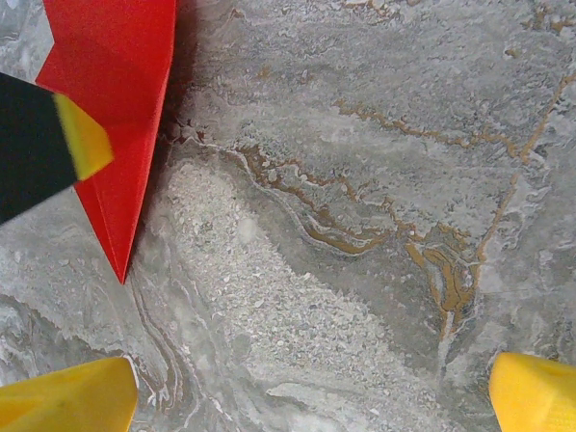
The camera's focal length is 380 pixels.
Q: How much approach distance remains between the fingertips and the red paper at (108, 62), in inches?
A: 5.9 in.
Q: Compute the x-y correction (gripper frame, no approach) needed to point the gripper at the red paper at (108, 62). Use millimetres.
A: Left by 108 mm, then up by 69 mm.
